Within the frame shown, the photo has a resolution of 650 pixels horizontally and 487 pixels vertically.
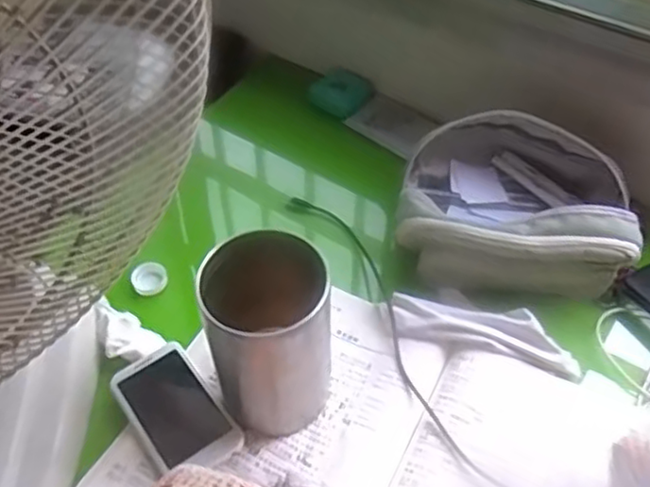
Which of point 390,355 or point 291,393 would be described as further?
point 390,355

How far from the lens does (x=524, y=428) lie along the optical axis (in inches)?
20.93

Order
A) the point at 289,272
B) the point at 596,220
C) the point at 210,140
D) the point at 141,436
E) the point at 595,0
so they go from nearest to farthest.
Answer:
the point at 289,272 → the point at 141,436 → the point at 596,220 → the point at 595,0 → the point at 210,140

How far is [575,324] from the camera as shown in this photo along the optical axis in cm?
61.5

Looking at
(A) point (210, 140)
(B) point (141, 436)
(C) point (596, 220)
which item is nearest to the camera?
(B) point (141, 436)

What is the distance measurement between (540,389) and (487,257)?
0.391ft

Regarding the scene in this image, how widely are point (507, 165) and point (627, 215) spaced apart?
140 millimetres

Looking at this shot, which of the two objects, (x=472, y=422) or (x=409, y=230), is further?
(x=409, y=230)

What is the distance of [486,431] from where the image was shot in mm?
524

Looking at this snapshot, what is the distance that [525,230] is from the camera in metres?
0.594

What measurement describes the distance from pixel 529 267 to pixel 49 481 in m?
0.422

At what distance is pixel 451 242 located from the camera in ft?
1.926

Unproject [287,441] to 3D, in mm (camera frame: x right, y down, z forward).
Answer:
(-29, 154, 530)

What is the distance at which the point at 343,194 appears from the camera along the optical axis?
136.9 cm

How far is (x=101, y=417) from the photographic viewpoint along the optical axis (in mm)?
582

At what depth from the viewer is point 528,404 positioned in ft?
1.778

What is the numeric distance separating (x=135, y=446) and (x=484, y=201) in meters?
0.395

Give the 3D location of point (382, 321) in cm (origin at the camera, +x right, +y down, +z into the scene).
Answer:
(5.0, 6.8, 59.2)

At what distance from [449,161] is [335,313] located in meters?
0.207

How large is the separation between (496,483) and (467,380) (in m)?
0.081

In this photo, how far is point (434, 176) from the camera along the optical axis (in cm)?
68.8

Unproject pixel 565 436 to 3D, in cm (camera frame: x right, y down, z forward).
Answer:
(18.7, 15.0, 53.0)

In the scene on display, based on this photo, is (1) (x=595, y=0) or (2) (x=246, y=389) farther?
(1) (x=595, y=0)
